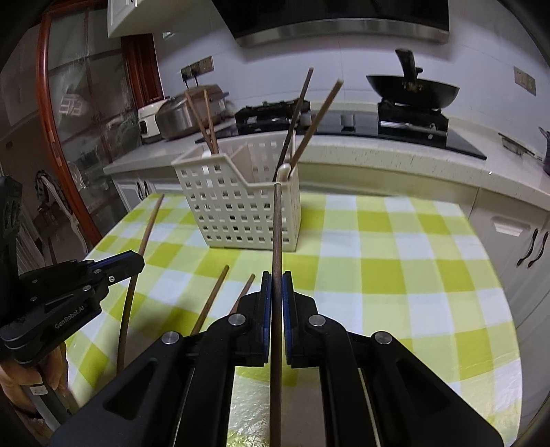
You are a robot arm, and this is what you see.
[request] Say the depth of point (246, 203).
[reply] ~254 mm
[request] For this image, determine the depth of point (119, 261).
[reply] ~141 mm
[request] Kindly provide the distance between point (354, 383) and point (119, 261).
[reply] ~182 mm
[request] In terms of distance to the camera, which is greater: point (172, 329) or point (354, 383)?
[reply] point (172, 329)
[request] Quick one: depth of point (427, 200)?
[reply] ~348 mm
[request] How far away does point (321, 334) sit from the point where this was shot?
[reply] ~72 mm
